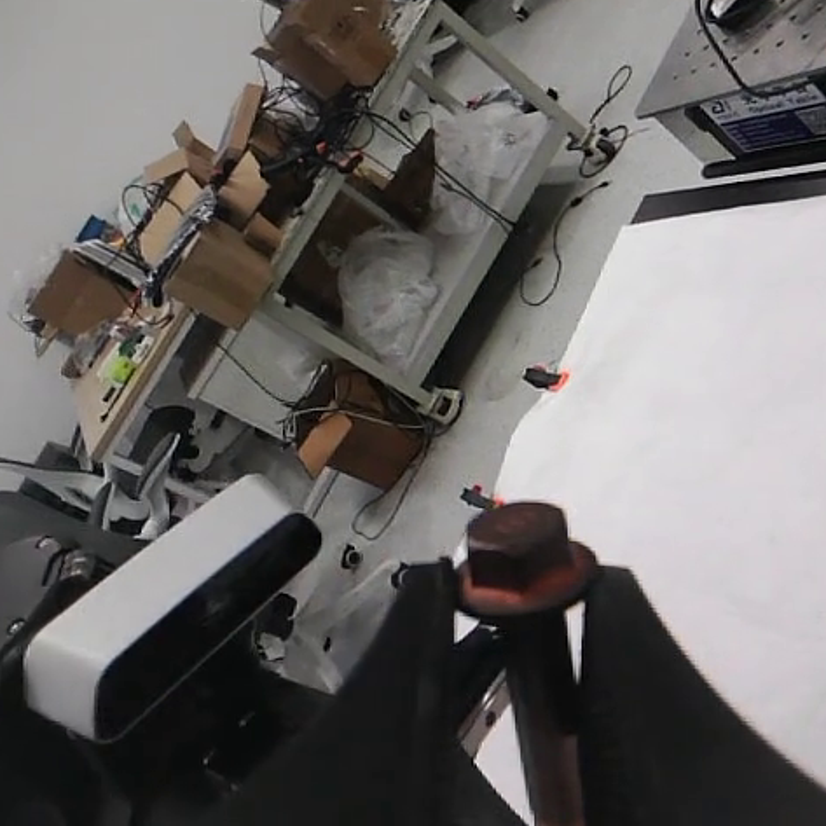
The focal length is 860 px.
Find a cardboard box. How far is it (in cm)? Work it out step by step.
Pixel: (77, 297)
Opposite edges: (60, 330), (100, 273)
Size in the image = √((100 − 60)² + (330 − 273)²) = 70 px
Physical size ≈ 27.9 cm
Distance from the camera = focal length × physical size / size in the image = 860 × 27.9 / 70 = 342.8 cm
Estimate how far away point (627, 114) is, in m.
2.714
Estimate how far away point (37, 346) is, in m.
3.750
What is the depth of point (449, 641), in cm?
9.6
